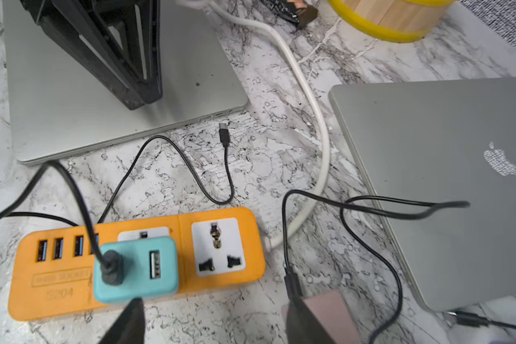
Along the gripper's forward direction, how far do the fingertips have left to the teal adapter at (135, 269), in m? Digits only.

0.036

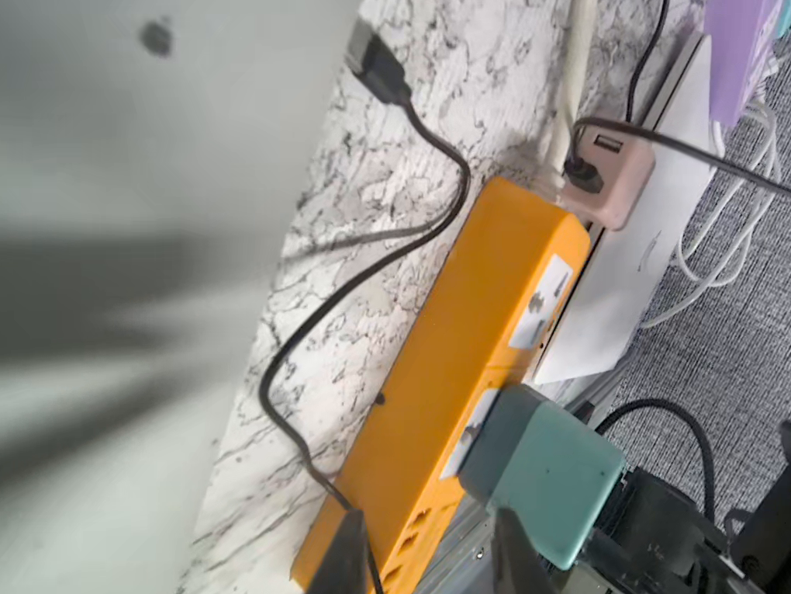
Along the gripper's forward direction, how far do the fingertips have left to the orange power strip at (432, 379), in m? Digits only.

0.073

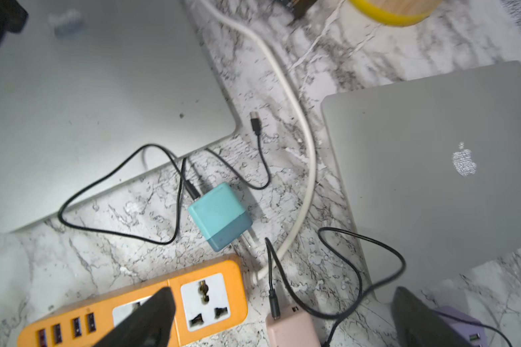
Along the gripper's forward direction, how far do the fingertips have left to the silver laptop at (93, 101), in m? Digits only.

0.150

